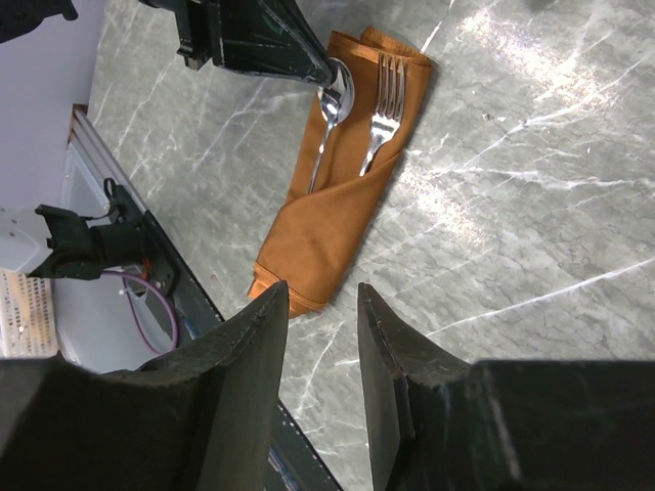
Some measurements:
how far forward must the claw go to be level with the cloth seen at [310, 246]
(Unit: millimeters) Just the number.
148

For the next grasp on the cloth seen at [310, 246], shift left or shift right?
left

